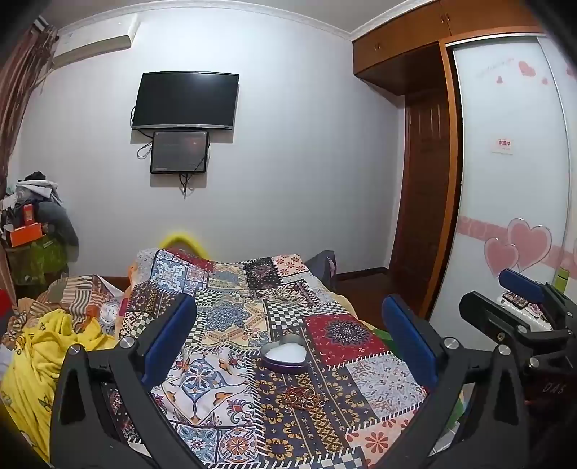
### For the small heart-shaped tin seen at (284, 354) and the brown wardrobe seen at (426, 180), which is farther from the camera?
the brown wardrobe

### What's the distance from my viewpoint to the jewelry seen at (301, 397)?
31.1 cm

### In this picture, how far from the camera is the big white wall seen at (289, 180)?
168.5 cm

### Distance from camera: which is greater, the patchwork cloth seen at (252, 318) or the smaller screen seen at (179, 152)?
the smaller screen

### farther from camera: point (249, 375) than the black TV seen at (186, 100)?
no

